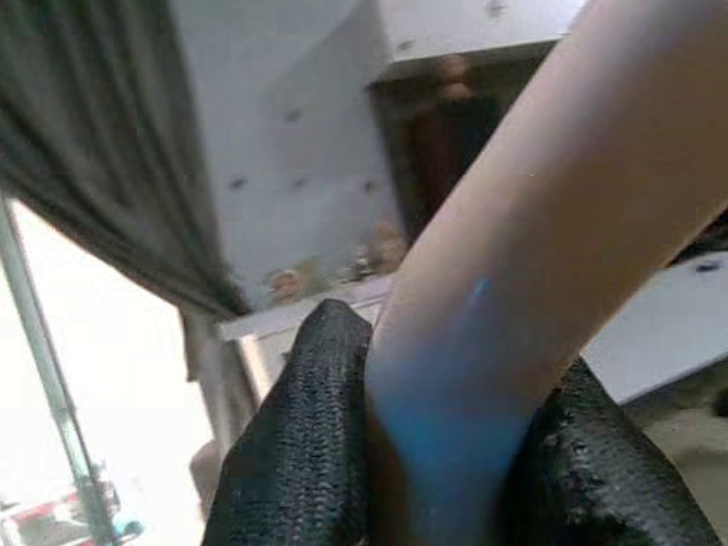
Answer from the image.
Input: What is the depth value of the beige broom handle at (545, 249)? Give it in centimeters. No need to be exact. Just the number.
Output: 6
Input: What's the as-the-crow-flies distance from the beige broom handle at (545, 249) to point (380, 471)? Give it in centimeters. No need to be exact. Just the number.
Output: 3
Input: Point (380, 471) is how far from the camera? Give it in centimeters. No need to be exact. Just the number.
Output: 7
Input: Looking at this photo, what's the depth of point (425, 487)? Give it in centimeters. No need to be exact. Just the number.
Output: 7
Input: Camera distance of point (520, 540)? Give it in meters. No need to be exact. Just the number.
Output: 0.06
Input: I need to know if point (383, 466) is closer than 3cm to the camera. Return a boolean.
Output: False
